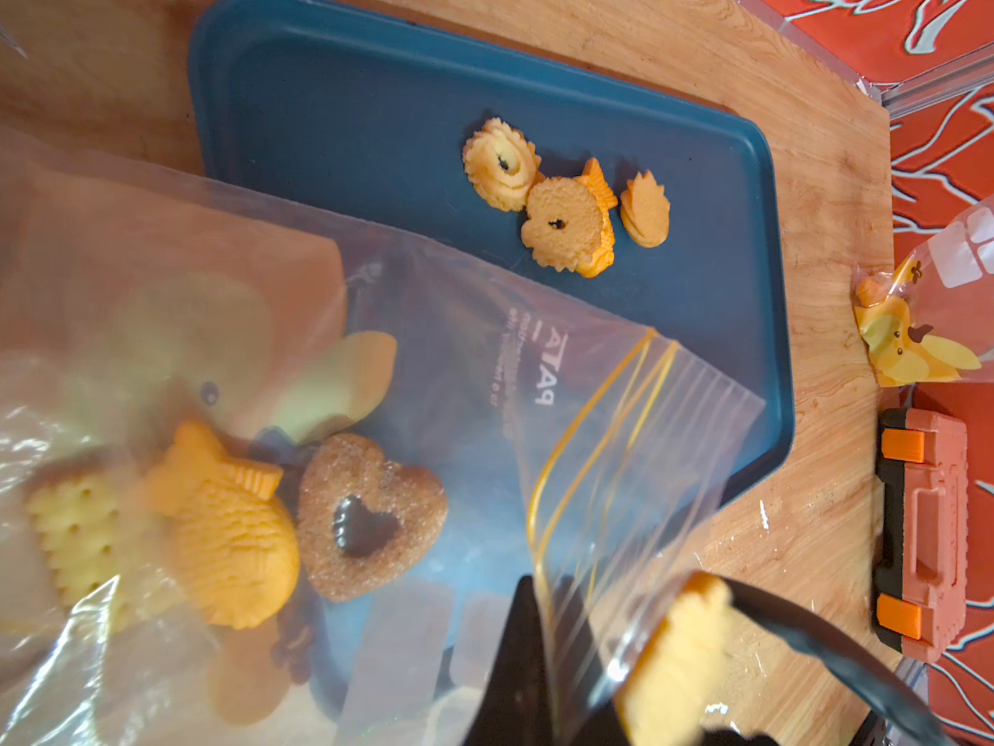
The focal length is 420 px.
estimated width of the heart cookie at x=370, y=517 (centimeters): 5
more distant: the fish cookie at x=227, y=517 or the heart cookie at x=370, y=517: heart cookie
nearer to lens (the blue tray at x=348, y=128 / the square cracker at x=78, y=536): square cracker
